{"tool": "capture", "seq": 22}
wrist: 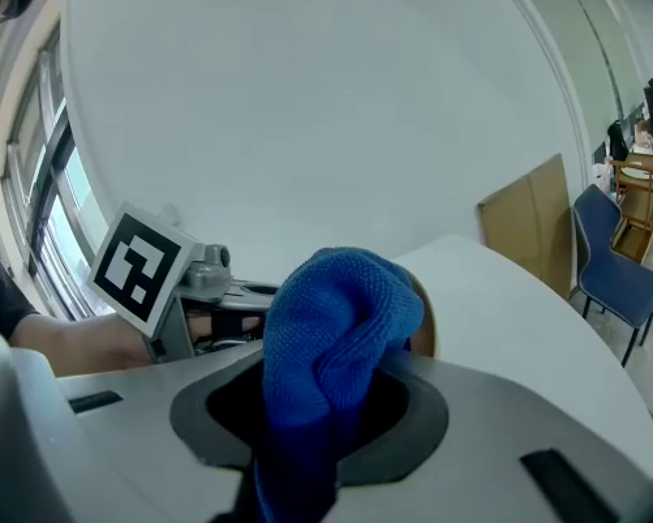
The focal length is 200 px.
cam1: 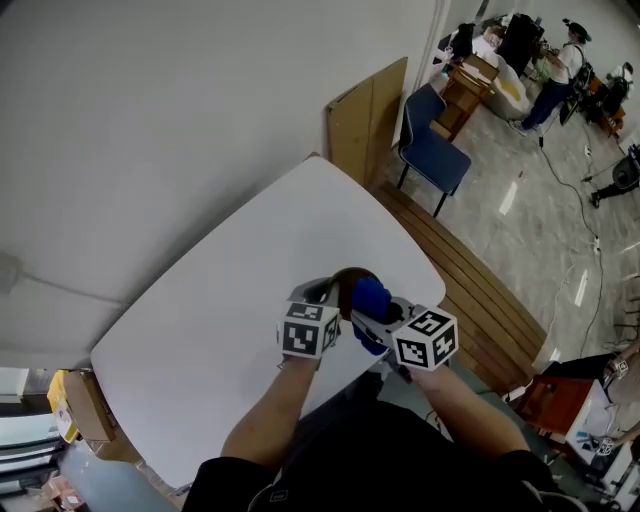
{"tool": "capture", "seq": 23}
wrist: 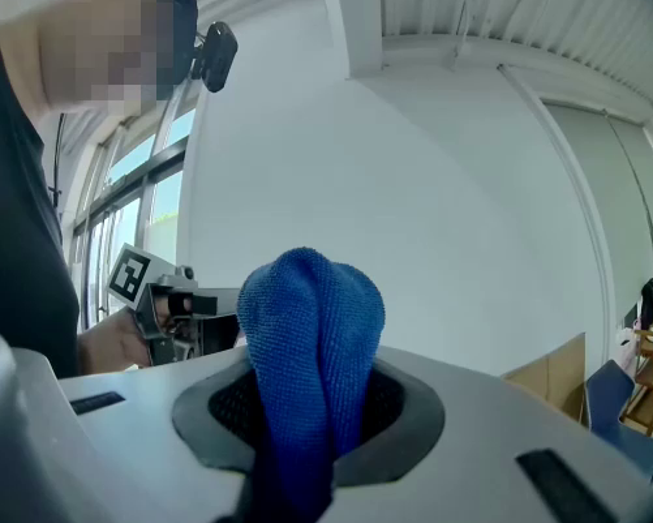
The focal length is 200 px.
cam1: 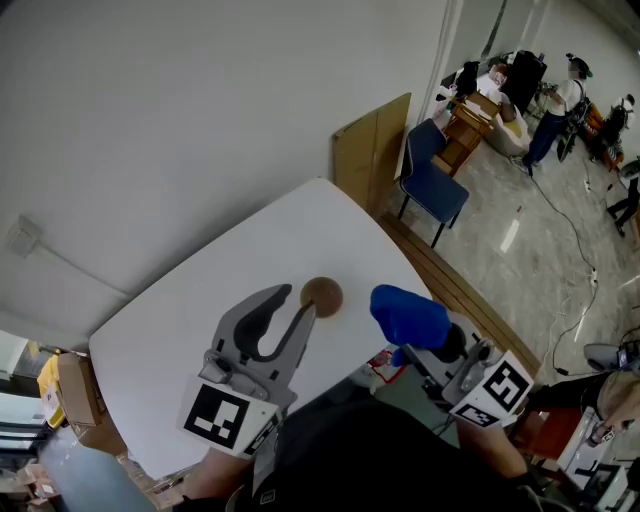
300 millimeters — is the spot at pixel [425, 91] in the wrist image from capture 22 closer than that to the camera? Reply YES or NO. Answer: NO
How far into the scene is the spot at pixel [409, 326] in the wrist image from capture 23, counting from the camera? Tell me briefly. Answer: 719 millimeters, roughly.
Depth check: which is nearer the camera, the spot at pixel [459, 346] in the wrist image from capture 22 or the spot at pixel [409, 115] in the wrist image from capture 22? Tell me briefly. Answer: That would be the spot at pixel [459, 346] in the wrist image from capture 22.
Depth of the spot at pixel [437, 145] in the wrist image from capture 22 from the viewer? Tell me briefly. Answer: Approximately 558 millimeters.
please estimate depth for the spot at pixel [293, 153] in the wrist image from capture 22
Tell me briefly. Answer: About 564 millimeters from the camera.
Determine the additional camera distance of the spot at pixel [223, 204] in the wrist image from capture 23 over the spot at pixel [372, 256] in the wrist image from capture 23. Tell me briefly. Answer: The spot at pixel [223, 204] in the wrist image from capture 23 sits 142 millimeters further back.
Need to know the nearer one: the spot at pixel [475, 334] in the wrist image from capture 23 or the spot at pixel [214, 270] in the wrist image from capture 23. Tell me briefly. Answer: Should be the spot at pixel [475, 334] in the wrist image from capture 23.
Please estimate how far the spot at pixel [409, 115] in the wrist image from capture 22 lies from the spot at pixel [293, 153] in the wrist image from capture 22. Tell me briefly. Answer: Just about 403 millimeters.
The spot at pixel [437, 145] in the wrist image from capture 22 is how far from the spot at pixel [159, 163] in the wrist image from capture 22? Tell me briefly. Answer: About 1014 millimeters apart.
